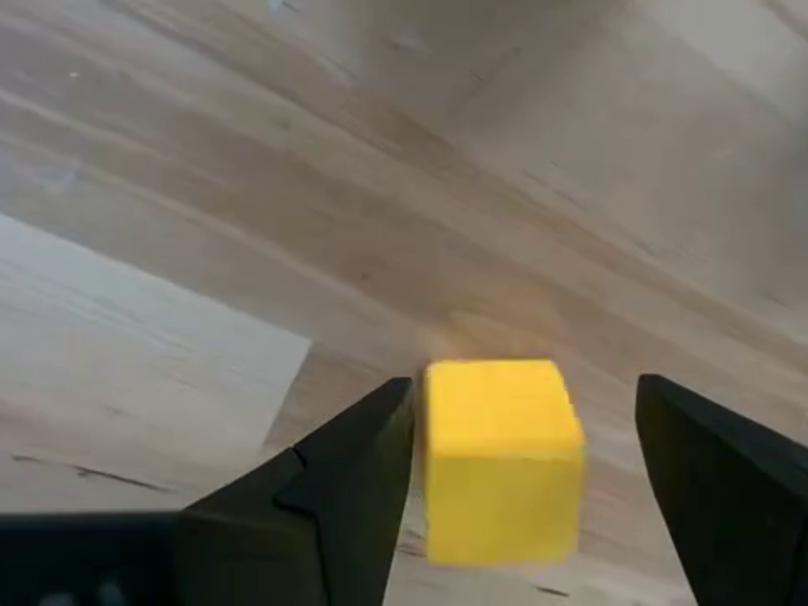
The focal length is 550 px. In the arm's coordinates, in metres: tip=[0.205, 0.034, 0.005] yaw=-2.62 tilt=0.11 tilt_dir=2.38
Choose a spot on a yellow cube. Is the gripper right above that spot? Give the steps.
Yellow cube: pixel (500, 455)
Where the gripper would land: (532, 396)
Offset right in the image ≈ -0.007 m
Offset up in the image ≈ -0.002 m
Image right, in the arm's axes = (cos(yaw), sin(yaw)) = (cos(-2.62), sin(-2.62)) = (-0.867, -0.498)
Image up, in the arm's axes = (-sin(yaw), cos(yaw)) = (0.498, -0.867)
Move = offset right · image right + offset up · image up = -0.007 · (-0.867, -0.498) + (-0.002) · (0.498, -0.867) = (0.005, 0.005) m
New position = tip + move = (0.205, 0.034) + (0.005, 0.005) = (0.210, 0.039) m
Length of the move = √(0.005² + 0.005²) = 0.007 m
Lined up (within 0.02 m)? 0.007 < 0.02, so yes
